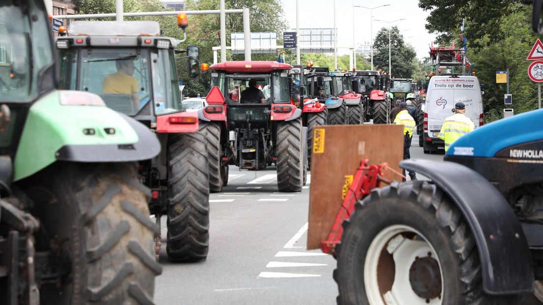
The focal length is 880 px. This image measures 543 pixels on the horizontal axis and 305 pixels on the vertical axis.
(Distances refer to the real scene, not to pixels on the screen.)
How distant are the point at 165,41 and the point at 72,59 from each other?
3.65ft

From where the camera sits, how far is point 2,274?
168 inches

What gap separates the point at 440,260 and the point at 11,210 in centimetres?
255

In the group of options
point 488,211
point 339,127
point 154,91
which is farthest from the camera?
point 154,91

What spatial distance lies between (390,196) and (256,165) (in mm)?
12223

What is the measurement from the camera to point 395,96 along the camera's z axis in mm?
58812

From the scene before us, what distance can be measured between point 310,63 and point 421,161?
23.1 meters

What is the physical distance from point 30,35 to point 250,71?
1331 centimetres

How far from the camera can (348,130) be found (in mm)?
6992

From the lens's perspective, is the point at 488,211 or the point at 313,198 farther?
the point at 313,198

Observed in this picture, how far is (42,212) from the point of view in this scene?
4.70 metres

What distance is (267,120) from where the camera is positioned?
18.0m

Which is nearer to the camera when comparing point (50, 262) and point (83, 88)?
point (50, 262)

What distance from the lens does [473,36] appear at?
31.5m

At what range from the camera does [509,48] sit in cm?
3506

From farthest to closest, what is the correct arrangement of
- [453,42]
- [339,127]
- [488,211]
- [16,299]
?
[453,42] → [339,127] → [488,211] → [16,299]

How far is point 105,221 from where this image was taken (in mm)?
4434

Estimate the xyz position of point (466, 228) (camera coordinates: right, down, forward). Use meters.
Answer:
(1.17, 0.46, 5.30)

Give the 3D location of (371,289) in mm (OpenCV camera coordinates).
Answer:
(679, 933, 5992)

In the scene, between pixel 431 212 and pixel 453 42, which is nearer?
pixel 431 212

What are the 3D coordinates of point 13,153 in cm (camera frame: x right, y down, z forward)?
(-138, 0, 473)

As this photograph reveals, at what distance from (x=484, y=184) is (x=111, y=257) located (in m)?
2.35

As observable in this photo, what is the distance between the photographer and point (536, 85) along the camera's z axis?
33.4 m
